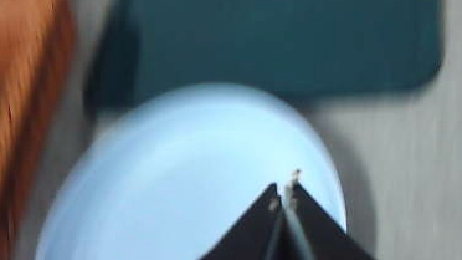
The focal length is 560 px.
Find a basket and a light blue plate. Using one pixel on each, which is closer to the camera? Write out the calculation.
Basket: at (3, 4), depth ≈ 48.0 cm
Light blue plate: at (176, 190), depth ≈ 36.0 cm
Compare the depths: 36.0 < 48.0
Answer: light blue plate
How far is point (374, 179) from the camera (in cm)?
31.5
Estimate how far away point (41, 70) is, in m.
0.41
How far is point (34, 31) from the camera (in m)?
0.40
